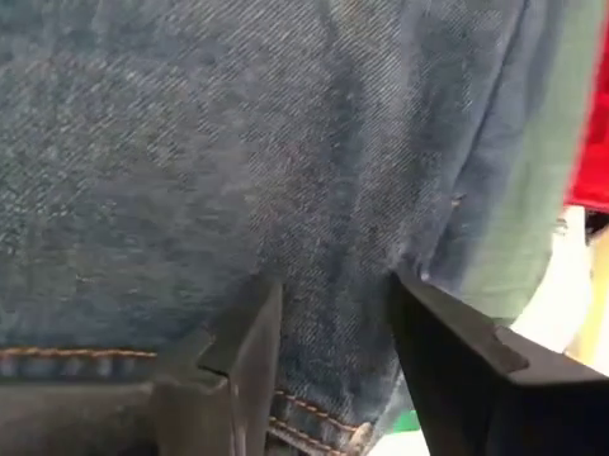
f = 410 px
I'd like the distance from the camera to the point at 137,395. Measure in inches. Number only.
1.3
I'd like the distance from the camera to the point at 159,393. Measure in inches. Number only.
1.3
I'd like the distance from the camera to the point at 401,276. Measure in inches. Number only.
4.0
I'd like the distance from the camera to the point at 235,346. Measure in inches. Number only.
2.6
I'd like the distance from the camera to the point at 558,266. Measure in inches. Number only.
15.6
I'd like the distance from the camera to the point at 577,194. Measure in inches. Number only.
11.6
